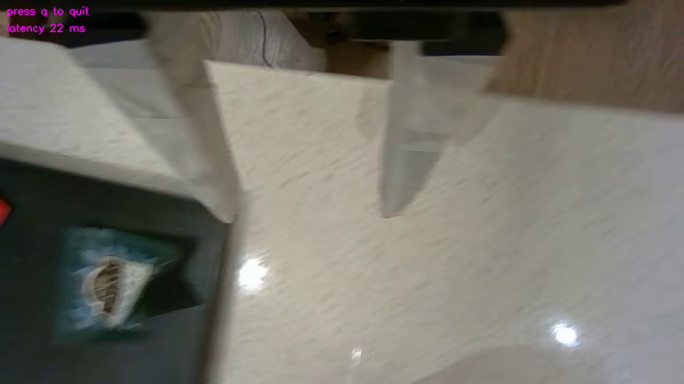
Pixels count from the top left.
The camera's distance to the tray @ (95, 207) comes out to 0.232 metres.
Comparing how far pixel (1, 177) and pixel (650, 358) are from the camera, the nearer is pixel (650, 358).
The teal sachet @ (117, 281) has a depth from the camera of 0.231 metres.
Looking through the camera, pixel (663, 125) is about 0.191 metres away.
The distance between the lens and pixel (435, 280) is 0.212 metres.
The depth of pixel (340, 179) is 0.215 metres.
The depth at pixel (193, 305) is 0.228 metres.
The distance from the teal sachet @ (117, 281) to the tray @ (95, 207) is 0.052 metres.
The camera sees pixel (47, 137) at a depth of 0.237 metres.
